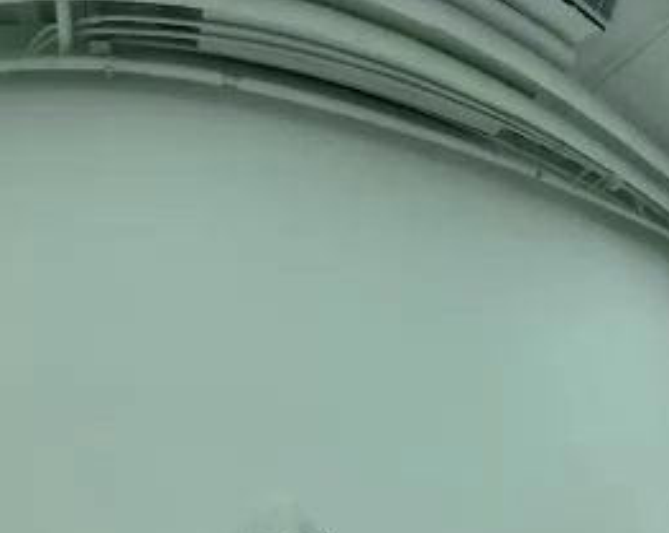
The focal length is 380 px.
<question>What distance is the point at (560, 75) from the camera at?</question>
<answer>1271mm or so.</answer>
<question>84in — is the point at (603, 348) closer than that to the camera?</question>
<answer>Yes.</answer>
